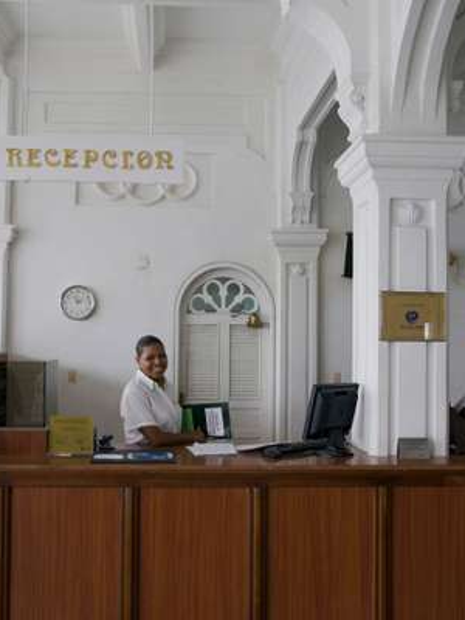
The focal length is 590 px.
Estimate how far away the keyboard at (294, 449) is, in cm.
330.3
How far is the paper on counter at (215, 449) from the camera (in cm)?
343.6
